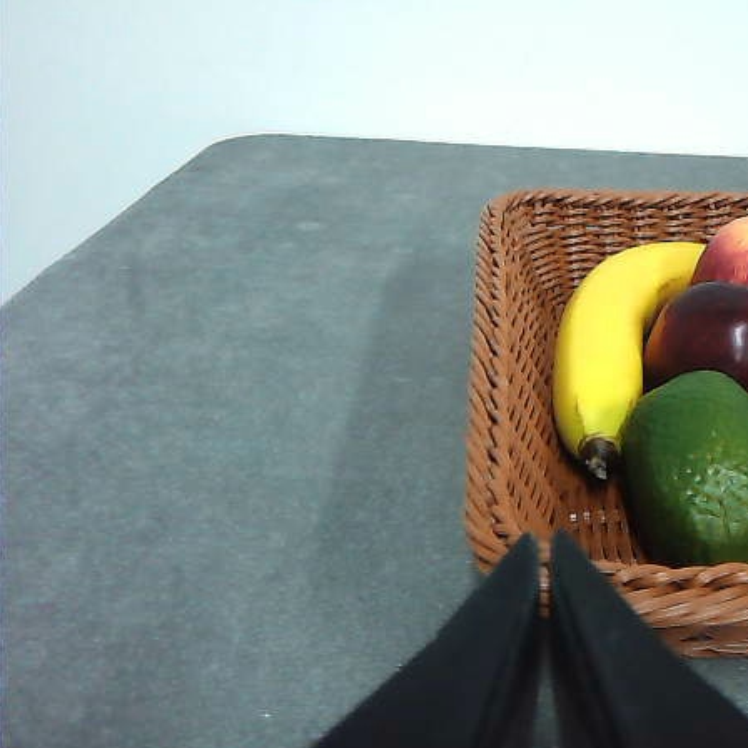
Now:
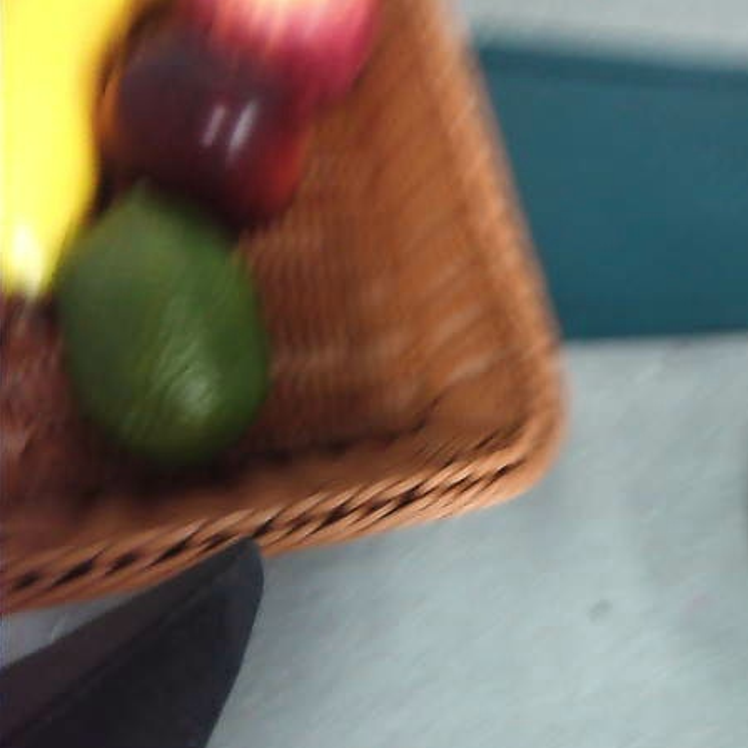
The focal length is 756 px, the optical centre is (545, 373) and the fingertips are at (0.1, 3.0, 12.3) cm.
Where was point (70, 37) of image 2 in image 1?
[625, 305]
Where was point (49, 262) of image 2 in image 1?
[617, 422]
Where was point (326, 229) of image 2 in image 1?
out of view
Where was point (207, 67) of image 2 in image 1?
[734, 293]
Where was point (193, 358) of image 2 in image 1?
out of view
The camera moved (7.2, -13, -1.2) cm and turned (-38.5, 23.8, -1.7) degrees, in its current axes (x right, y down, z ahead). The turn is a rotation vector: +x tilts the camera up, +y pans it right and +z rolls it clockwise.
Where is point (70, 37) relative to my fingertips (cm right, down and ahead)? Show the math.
Same point in image 1: (625, 305)
Lens distortion: small
Corrected for the turn = (625, 305) rotated by (38.5, -23.8, 1.7) degrees = (269, -384)
Parallax in y = -384 − 37 = -421 px
Pixels from centre = -384 − 373 = -757 px
Depth = (focal length × move down − pixels from centre × move ahead) ÷ parallax = (756 × (-13) − (-757) × (-1.2)) ÷ (-421) = (-9828 − 908.4) ÷ (-421) = -10736.4 ÷ (-421) = 25.5 cm
Right of the camera = (x − centre x) × depth ÷ focal length = (70 − 545) × 25.5 ÷ 756 = -16.0 cm
Down from the camera = (y − centre y) × depth ÷ focal length = (37 − 373) × 25.5 ÷ 756 = -11.3 cm
Offset = (right, down, depth) − fingertips = (-16.0, -11.3, 25.5) − (0.1, 3.0, 12.3) = (-16.1, -14.3, 13.2) cm
Between the fingers? no
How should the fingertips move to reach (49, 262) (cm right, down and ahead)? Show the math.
Same point in image 1: (617, 422)
Lens distortion: small
Corrected for the turn = (617, 422) rotated by (38.5, -23.8, 1.7) degrees = (267, -179)
Parallax in y = -179 − 262 = -441 px
Pixels from centre = -179 − 373 = -552 px
Depth = (focal length × move down − pixels from centre × move ahead) ÷ parallax = (756 × (-13) − (-552) × (-1.2)) ÷ (-441) = (-9828 − 662.4) ÷ (-441) = -10490.4 ÷ (-441) = 23.8 cm
Right of the camera = (x − centre x) × depth ÷ focal length = (49 − 545) × 23.8 ÷ 756 = -15.6 cm
Down from the camera = (y − centre y) × depth ÷ focal length = (262 − 373) × 23.8 ÷ 756 = -3.5 cm
Offset = (right, down, depth) − fingertips = (-15.6, -3.5, 23.8) − (0.1, 3.0, 12.3) = (-15.7, -6.5, 11.5) cm
Between the fingers? no
